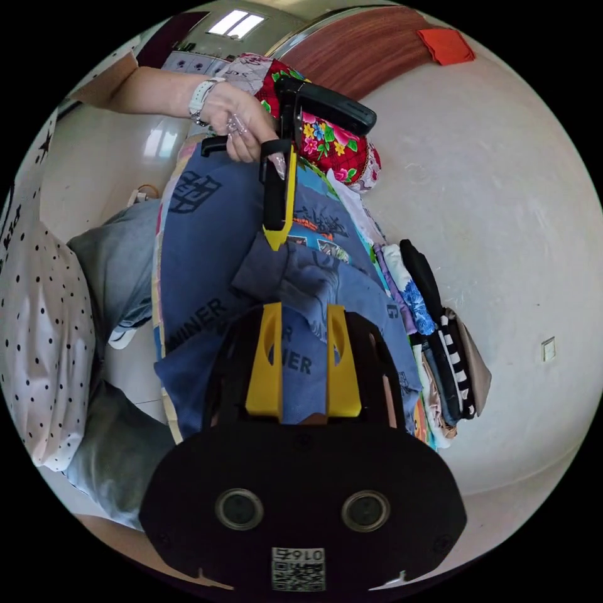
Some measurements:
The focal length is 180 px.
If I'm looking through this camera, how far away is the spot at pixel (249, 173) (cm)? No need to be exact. about 32 centimetres
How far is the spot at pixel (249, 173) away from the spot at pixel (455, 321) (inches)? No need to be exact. about 33 inches
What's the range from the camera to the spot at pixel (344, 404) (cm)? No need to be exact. about 6 centimetres
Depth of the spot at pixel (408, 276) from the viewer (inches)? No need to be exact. about 25 inches
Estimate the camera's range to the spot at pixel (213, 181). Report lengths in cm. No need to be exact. about 25 centimetres
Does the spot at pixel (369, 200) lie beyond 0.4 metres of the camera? yes
